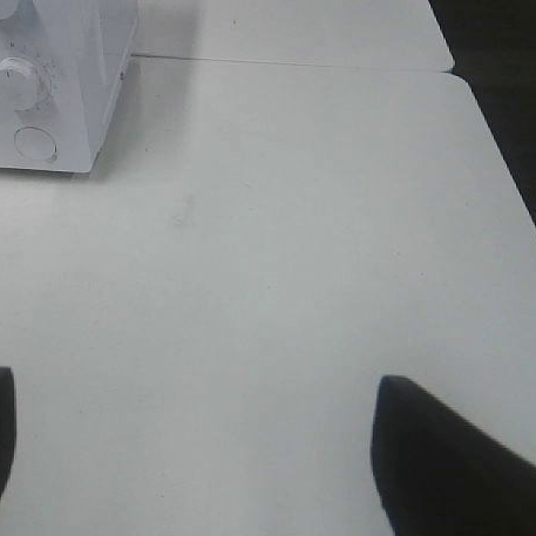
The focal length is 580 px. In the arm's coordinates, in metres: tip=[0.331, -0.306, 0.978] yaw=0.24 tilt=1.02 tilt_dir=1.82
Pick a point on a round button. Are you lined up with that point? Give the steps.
Round button: pixel (35, 146)
Spot straight below the gripper: below the picture
Gap right in the picture ≈ -0.139 m
Gap up in the picture ≈ 0.342 m
Picture right, in the arm's axes = (cos(yaw), sin(yaw)) = (cos(0.24), sin(0.24)) = (0.971, 0.238)
Picture up, in the arm's axes = (-sin(yaw), cos(yaw)) = (-0.238, 0.971)
Move = gap right × picture right + gap up × picture up = -0.139 × (0.971, 0.238) + 0.342 × (-0.238, 0.971) = (-0.216, 0.299) m
Target = tip + move = (0.331, -0.306) + (-0.216, 0.299) = (0.115, -0.007) m
Distance to move = √((-0.216)² + 0.299²) = 0.369 m
Lined up (within 0.02 m)? 0.369 ≥ 0.02, so no
